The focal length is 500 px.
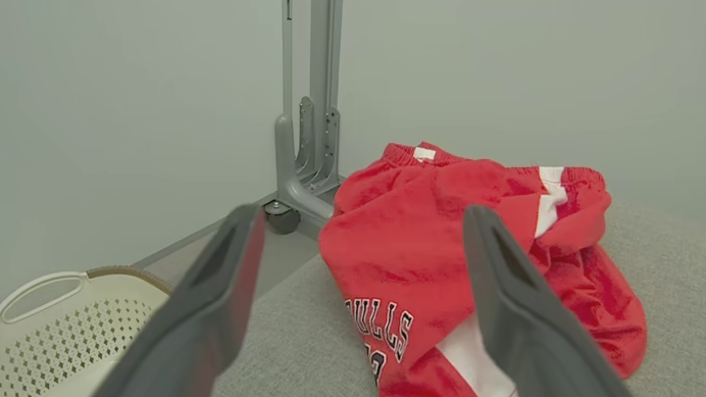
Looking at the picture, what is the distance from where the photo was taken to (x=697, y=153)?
2.335ft

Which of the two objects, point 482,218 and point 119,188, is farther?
point 119,188

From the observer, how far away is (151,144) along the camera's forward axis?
2.529ft

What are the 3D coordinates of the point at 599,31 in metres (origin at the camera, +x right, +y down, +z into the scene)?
(0.360, -0.245, 0.725)

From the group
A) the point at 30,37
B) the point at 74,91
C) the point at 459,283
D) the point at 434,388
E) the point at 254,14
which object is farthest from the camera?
the point at 254,14

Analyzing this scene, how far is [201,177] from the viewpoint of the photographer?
34.66 inches

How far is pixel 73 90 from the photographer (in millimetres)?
641

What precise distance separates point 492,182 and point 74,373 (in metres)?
0.655

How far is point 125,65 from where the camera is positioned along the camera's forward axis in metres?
0.687

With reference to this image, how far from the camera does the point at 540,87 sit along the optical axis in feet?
2.642

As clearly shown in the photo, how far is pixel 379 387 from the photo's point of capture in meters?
0.279

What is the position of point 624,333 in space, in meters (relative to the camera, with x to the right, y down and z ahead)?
(0.167, 0.082, 0.306)

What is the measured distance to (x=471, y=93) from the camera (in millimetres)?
876

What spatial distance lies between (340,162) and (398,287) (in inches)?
32.83

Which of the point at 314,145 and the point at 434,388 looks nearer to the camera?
the point at 434,388

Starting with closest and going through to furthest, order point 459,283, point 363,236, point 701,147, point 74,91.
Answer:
point 459,283
point 363,236
point 74,91
point 701,147

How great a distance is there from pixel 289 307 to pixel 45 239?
0.518m

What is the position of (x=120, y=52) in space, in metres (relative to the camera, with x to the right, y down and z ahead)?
(-0.317, -0.200, 0.673)

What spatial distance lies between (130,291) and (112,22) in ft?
1.187

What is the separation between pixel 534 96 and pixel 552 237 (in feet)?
1.881

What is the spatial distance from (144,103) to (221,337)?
2.408 feet

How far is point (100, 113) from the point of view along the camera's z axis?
684 mm
